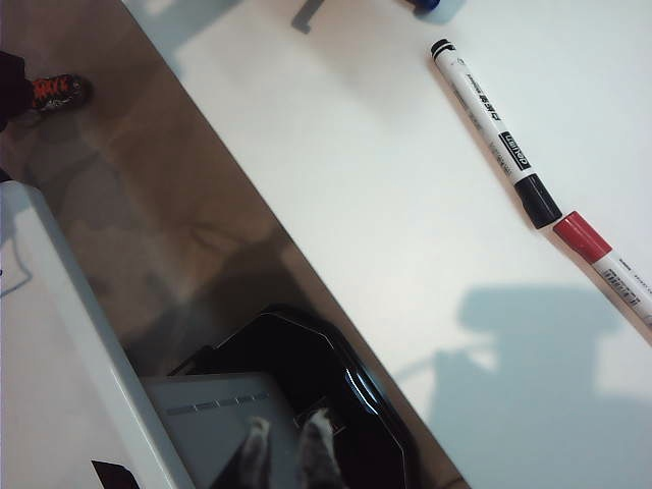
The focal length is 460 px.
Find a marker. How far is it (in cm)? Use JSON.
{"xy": [542, 209], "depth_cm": 28.5}
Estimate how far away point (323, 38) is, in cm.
36.1
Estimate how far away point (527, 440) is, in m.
0.279
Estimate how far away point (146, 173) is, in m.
1.403
